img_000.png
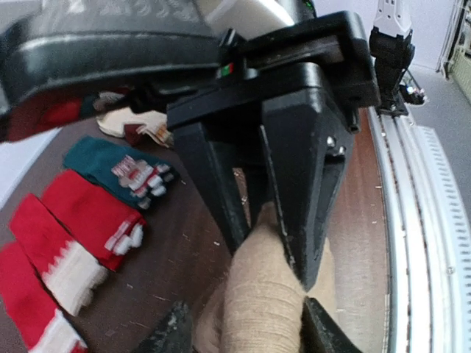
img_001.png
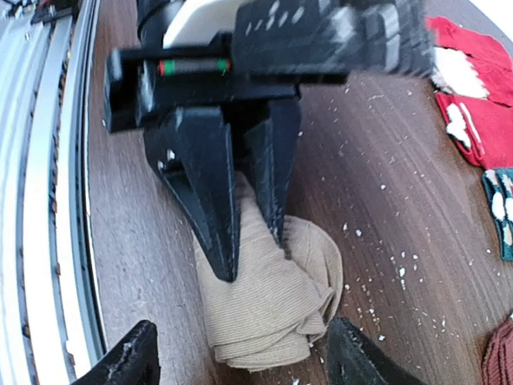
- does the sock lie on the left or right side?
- right
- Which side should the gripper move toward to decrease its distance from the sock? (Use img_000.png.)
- left
